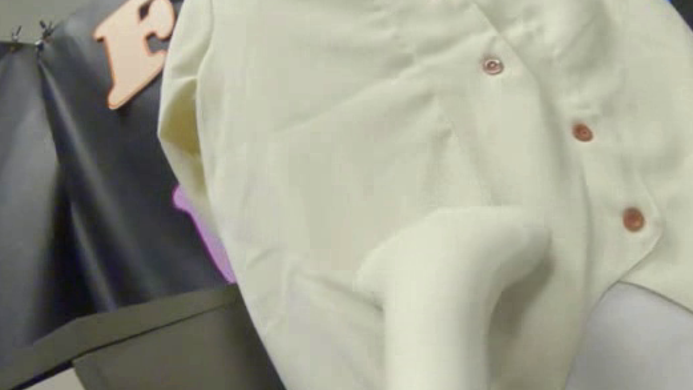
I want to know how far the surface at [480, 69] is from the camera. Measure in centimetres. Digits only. 29.0
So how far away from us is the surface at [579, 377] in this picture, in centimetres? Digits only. 22.4
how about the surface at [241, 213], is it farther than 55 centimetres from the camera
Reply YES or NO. NO
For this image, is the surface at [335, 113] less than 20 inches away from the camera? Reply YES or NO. YES
